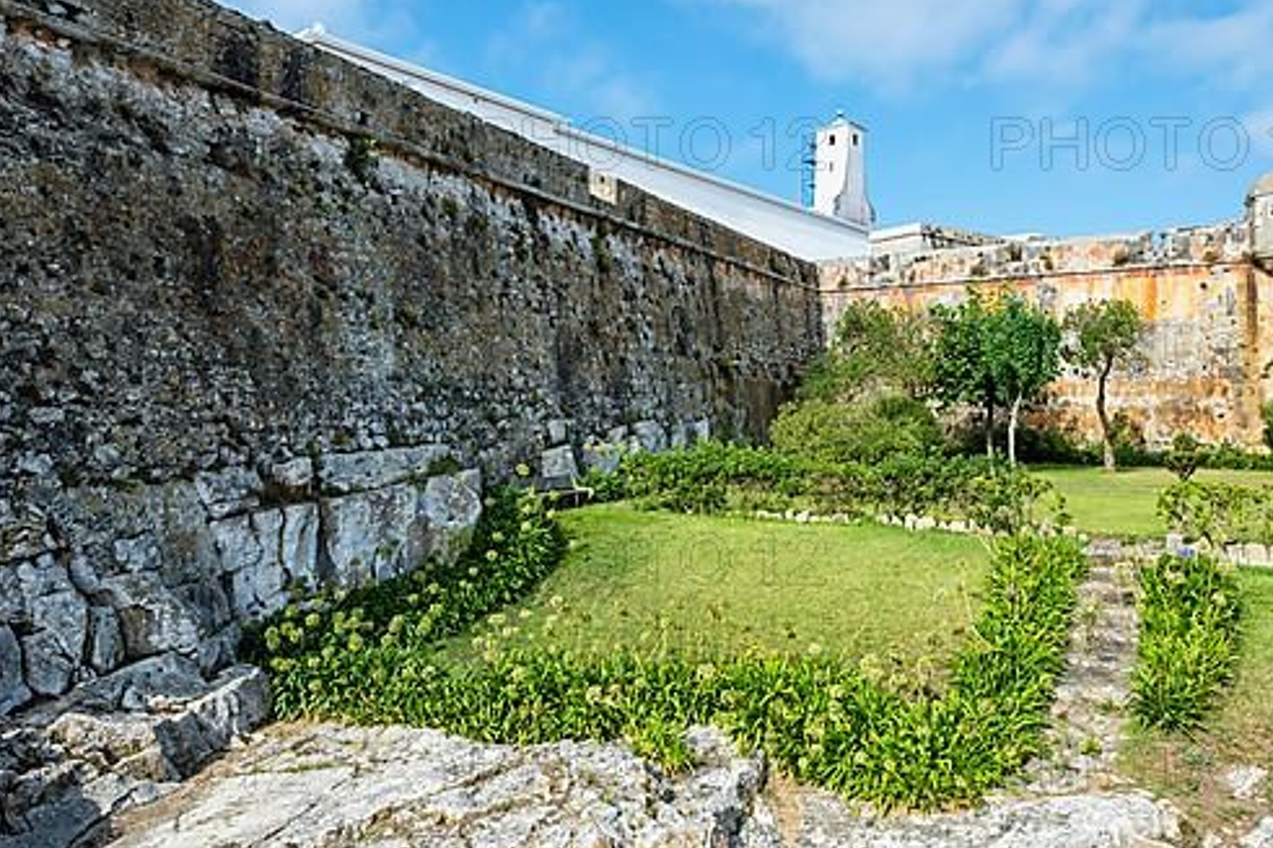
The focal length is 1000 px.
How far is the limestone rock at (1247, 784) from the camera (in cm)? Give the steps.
Opposite edges: (1221, 779), (1267, 779)
True size ≈ 22.9 cm
Size in the image = 1267 - 1221 = 46 px
Distance from the camera = focal length × true size / size in the image = 1000 × 22.9 / 46 = 497.8 cm
